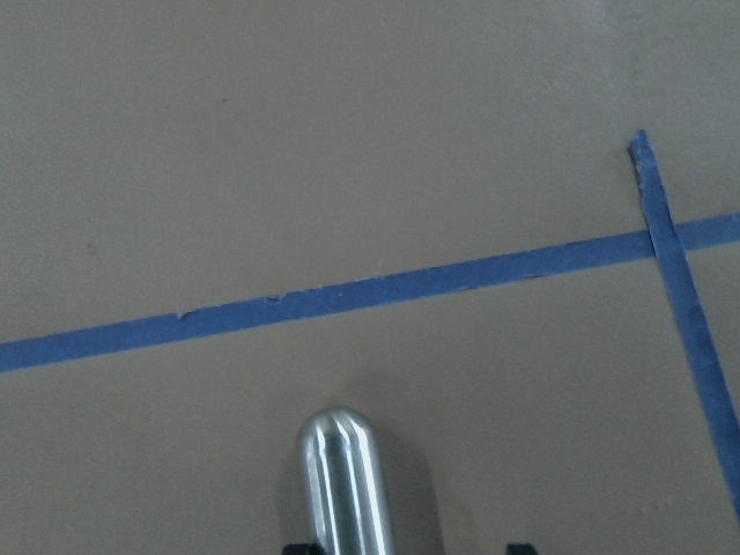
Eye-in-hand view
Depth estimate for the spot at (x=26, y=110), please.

Somewhere near 200 millimeters.

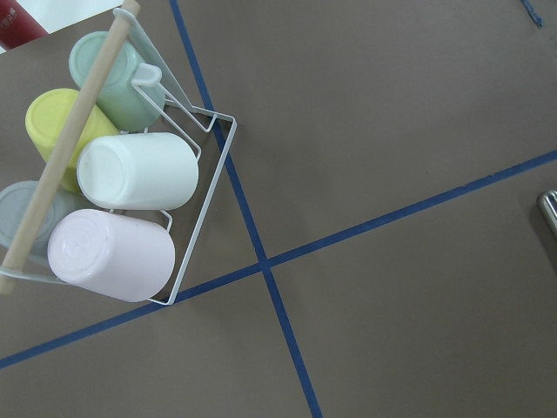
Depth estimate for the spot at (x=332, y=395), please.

Somewhere near 410 millimeters.

